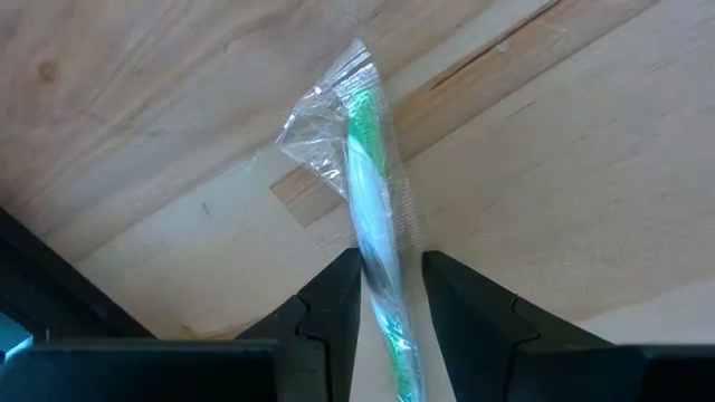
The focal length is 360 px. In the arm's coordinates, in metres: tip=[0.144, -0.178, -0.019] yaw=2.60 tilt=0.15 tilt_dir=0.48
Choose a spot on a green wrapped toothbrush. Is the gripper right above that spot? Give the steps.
Green wrapped toothbrush: at (374, 212)
Spot straight below the gripper: (393, 267)
Gap right in the picture: about -0.006 m
Gap up in the picture: about 0.025 m
Picture right, in the arm's axes = (cos(yaw), sin(yaw)) = (cos(2.60), sin(2.60)) = (-0.857, 0.516)
Picture up, in the arm's axes = (-sin(yaw), cos(yaw)) = (-0.516, -0.857)
Move = gap right * picture right + gap up * picture up = -0.006 * (-0.857, 0.516) + 0.025 * (-0.516, -0.857) = (-0.008, -0.025) m
Target = tip + move = (0.144, -0.178) + (-0.008, -0.025) = (0.136, -0.203) m
Distance to move = sqrt((-0.008)^2 + (-0.025)^2) = 0.026 m
Lined up (within 0.02 m)? 0.026 >= 0.02, so no
